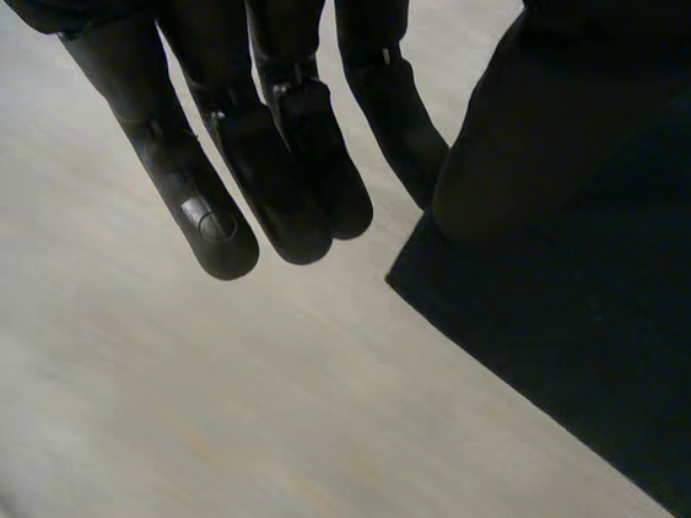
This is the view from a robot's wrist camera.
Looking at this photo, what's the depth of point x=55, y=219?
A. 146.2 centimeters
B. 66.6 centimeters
B.
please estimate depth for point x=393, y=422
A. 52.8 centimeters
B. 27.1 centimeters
A.
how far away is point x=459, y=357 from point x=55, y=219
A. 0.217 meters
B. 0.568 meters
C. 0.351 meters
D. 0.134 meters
B.
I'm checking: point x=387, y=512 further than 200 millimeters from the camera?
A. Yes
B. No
A.
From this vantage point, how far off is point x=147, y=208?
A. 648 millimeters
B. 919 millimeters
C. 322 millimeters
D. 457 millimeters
A.
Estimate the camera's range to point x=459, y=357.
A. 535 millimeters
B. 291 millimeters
A.
